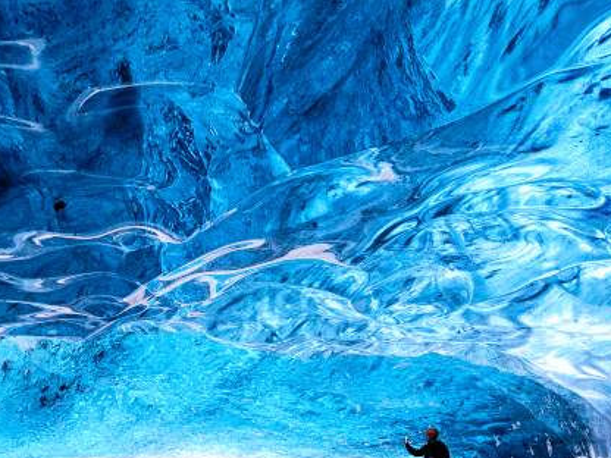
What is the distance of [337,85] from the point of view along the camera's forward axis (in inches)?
164

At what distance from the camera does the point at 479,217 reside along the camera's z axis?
5.56m

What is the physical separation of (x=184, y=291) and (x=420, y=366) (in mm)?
4171

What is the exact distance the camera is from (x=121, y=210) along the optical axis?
5.32 meters

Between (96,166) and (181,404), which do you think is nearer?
(96,166)

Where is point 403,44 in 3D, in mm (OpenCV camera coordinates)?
(416, -874, 3868)

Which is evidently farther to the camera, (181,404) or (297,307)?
(181,404)

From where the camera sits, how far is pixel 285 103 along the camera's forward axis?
4.30m

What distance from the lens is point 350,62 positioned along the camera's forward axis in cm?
400

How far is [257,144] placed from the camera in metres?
4.71

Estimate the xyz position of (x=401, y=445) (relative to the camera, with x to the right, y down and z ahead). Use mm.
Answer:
(1636, 3962, 13545)

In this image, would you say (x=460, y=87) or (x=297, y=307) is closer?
(x=460, y=87)

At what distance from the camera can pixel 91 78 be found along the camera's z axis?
3.82 meters

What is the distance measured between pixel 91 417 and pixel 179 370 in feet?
8.39

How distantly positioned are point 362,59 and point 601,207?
2.09 m

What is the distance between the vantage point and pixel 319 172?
498 centimetres

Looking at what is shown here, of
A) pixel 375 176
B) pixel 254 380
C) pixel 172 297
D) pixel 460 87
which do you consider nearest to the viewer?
pixel 460 87

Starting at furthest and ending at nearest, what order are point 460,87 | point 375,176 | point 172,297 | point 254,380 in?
point 254,380 → point 172,297 → point 375,176 → point 460,87

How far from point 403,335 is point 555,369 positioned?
151 centimetres

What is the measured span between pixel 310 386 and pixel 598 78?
7.25 m

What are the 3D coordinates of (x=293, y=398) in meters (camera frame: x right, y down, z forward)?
(-0.24, 2.58, 10.97)

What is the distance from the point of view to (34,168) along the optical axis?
4.55 m

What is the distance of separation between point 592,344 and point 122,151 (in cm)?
461
